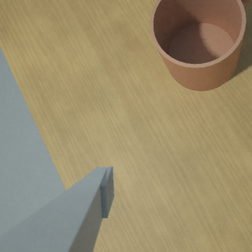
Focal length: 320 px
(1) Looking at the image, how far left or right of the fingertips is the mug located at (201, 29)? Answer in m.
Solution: 0.019 metres to the right
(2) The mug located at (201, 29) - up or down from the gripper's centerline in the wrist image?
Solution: Up
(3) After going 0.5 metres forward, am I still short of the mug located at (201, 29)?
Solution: No
